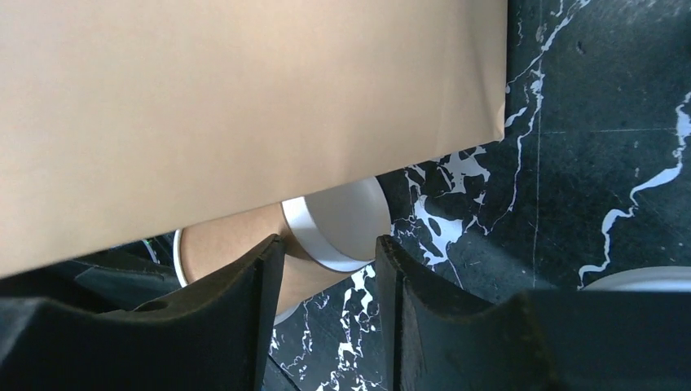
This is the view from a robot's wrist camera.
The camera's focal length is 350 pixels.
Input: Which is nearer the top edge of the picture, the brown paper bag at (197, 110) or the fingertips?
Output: The brown paper bag at (197, 110).
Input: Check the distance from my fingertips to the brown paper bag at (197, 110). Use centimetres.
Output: ~7.9 cm.
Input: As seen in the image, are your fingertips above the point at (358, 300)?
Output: Yes.
